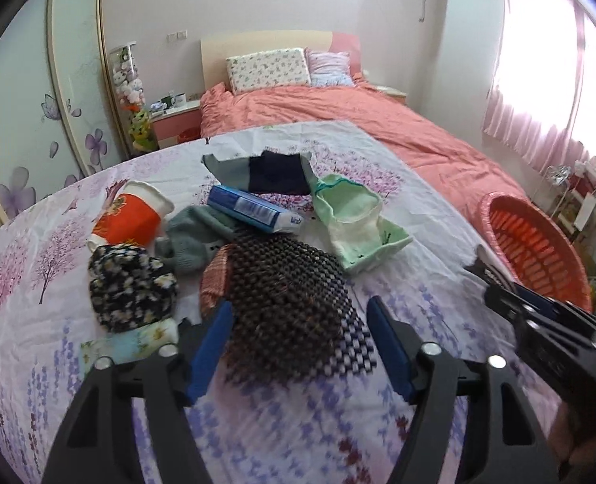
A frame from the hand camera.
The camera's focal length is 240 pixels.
(1) Depth of the pale blue tube located at column 124, row 343 from the viewer? Roughly is fine. Write numbers in words.
Solution: twelve centimetres
(2) does the flowered sheet located at column 342, row 420 sit further than 4.7 centimetres away from the lens
Solution: yes
(3) Which is the more distant of the grey sock located at column 196, row 238 and the dark cloth located at column 275, row 175?
Solution: the dark cloth
(4) What distance is the green knitted pouch located at column 354, row 222 from the camera at? Roughly is fine. Write numbers in words.
Solution: twenty centimetres
(5) camera to the black floral cloth located at column 128, row 289 distance pls
Roughly is fine. Write numbers in words.
Solution: thirteen centimetres
(6) Estimate the camera's range to the orange paper cup located at column 128, row 218. Roughly is fine. Write numbers in words.
Solution: eighteen centimetres
(7) From this vantage point, how far off is point column 440, row 360? Roughly is fine. Write numbers in words.
Solution: six centimetres
